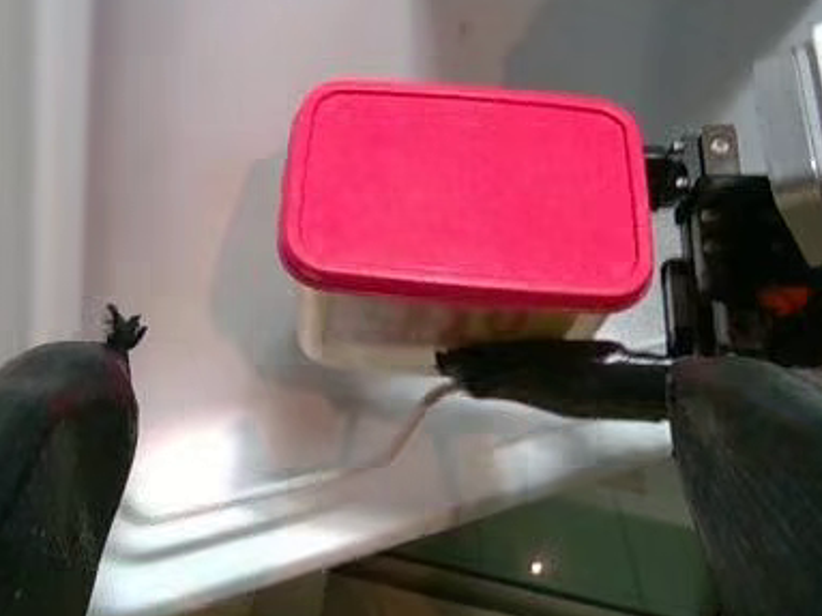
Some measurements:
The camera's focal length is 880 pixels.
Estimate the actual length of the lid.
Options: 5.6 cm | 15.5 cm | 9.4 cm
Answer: 9.4 cm
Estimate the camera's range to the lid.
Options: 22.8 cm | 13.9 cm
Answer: 22.8 cm
